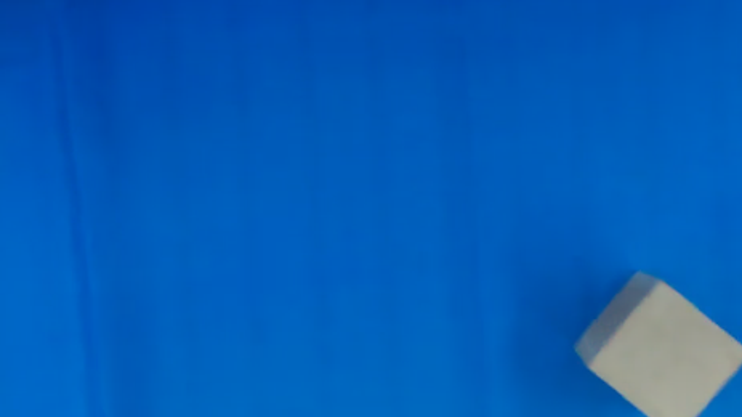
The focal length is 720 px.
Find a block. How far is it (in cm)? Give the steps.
Location: (657, 352)
Endpoints: (606, 308), (714, 397)
Span in the image = √((714 − 606)² + (397 − 308)²) = 140 px
True span ≈ 7.3 cm
Distance = focal length × true span ÷ span in the image = 720 × 7.3 ÷ 140 = 37.5 cm
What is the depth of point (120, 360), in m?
0.44
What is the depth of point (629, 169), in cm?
42.4
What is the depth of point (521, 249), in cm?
42.8
